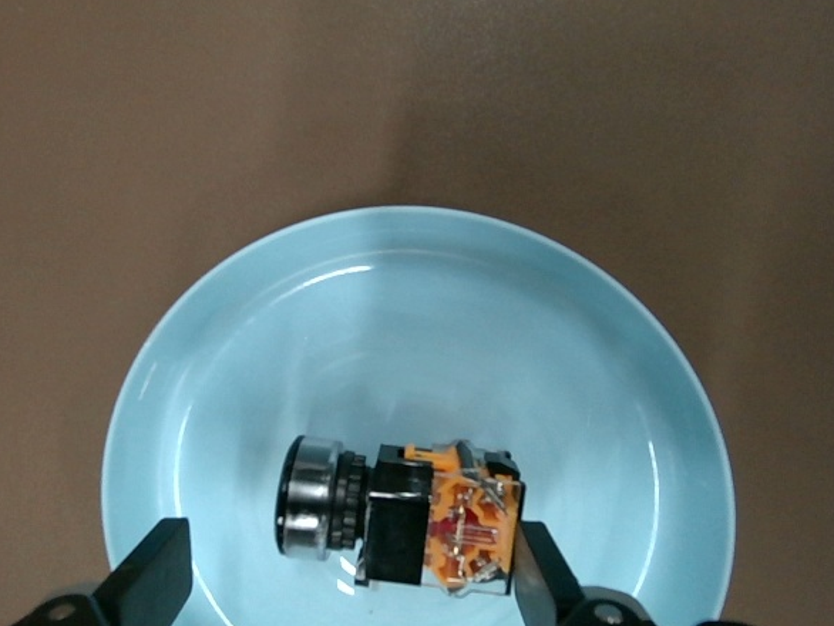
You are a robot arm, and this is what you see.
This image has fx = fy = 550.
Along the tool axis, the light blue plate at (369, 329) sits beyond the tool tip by 0.8 centimetres.
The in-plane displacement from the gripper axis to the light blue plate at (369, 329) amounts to 0.5 centimetres right and 6.6 centimetres up.
